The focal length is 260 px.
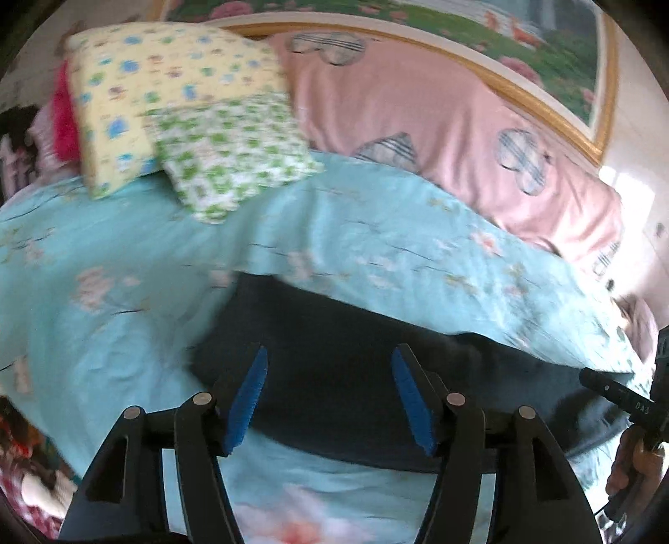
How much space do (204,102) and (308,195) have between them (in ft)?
0.96

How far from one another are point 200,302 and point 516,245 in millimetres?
741

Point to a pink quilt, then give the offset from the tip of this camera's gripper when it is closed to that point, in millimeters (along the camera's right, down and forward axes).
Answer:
(439, 109), offset (274, -458, 368)

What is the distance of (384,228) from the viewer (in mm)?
462

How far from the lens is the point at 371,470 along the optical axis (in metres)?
0.16

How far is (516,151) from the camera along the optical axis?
51.9cm

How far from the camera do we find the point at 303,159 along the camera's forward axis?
53.3 cm

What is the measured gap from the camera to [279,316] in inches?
9.14

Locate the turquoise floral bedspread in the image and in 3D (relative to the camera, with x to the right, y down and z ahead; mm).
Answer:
(125, 301), at (-218, 24, 211)

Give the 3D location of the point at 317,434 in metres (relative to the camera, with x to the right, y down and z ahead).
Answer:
(-0.009, 0.113, 0.165)

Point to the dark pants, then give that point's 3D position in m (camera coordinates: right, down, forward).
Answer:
(334,347), at (0.004, 0.059, 0.219)

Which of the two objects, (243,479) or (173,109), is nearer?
(243,479)

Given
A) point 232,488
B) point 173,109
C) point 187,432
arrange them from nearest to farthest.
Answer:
point 187,432, point 232,488, point 173,109

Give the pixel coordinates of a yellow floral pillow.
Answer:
(154, 84)

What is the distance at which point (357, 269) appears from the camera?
35.7 centimetres

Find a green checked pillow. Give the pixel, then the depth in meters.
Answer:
(234,146), 0.390 meters

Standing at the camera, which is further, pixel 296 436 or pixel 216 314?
pixel 216 314

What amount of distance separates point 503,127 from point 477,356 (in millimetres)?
641

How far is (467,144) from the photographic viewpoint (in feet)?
1.74

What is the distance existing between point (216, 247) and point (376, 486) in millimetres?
323

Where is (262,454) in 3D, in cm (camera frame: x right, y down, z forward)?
(-5.0, 12.9, 15.4)

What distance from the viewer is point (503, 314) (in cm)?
36.8
